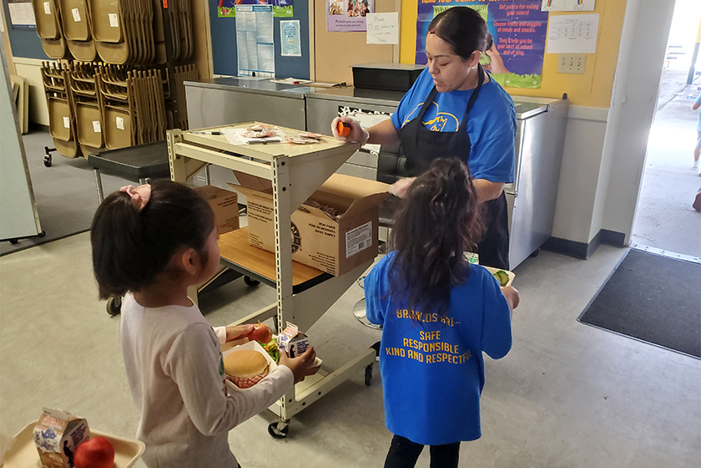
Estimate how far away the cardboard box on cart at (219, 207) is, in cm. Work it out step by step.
Endpoints: (209, 185), (232, 230)
Physical size ≈ 21.1 cm
Size in the image = √((232 − 209)² + (230 − 185)²) = 51 px
Focal length ≈ 540 px
Distance from the camera = focal length × physical size / size in the image = 540 × 21.1 / 51 = 223.4 cm
